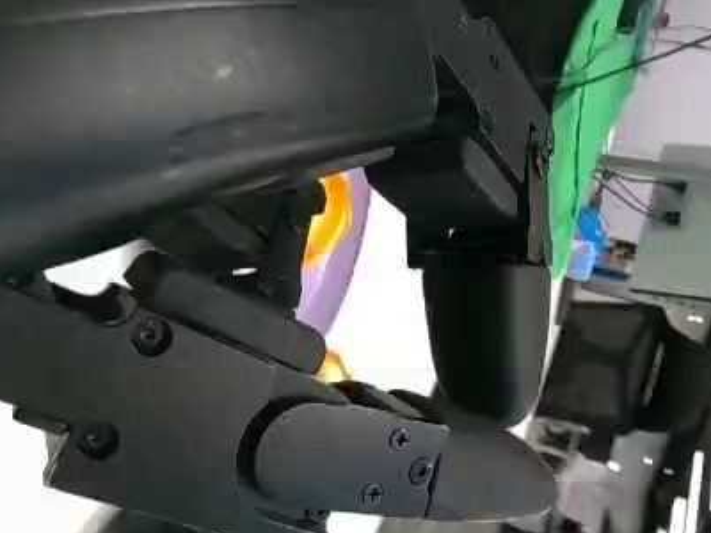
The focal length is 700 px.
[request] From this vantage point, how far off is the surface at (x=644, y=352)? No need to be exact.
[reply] 226 centimetres.
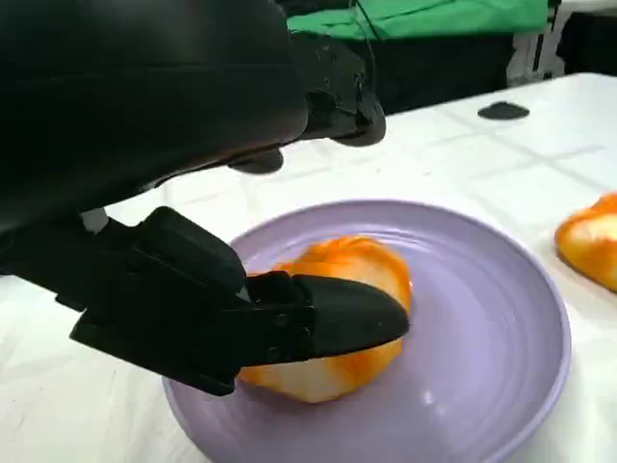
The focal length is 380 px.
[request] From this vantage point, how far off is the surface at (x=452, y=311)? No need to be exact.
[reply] 21 centimetres.
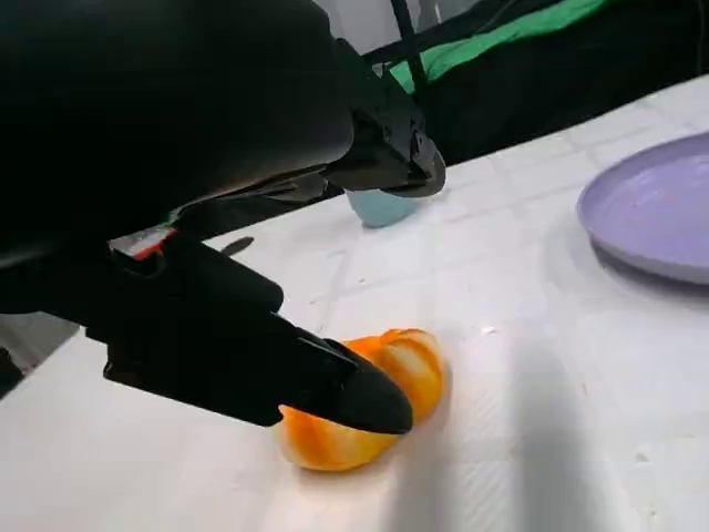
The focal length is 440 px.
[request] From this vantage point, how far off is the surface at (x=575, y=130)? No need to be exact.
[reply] 53 centimetres.
